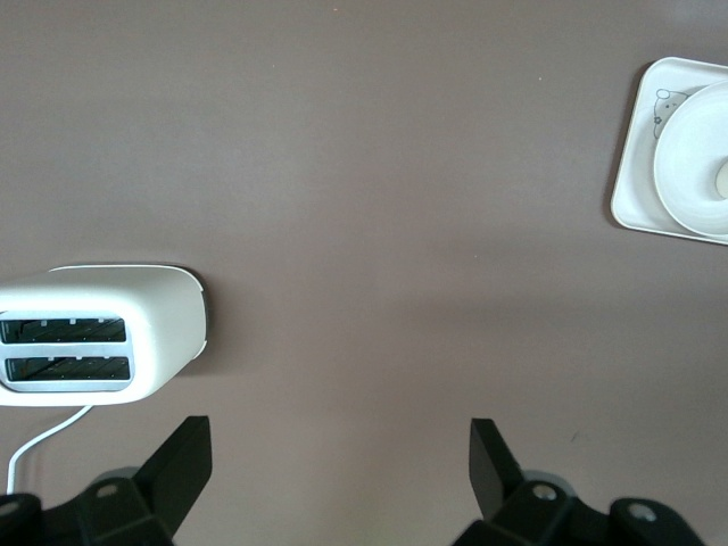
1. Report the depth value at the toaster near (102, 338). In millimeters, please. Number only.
465
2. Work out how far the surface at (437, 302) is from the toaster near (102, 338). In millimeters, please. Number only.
408
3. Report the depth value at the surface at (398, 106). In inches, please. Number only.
22.5
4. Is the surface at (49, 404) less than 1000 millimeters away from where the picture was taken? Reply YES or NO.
YES.
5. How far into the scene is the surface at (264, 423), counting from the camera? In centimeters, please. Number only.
63.6
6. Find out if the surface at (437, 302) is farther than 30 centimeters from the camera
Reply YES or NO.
YES.
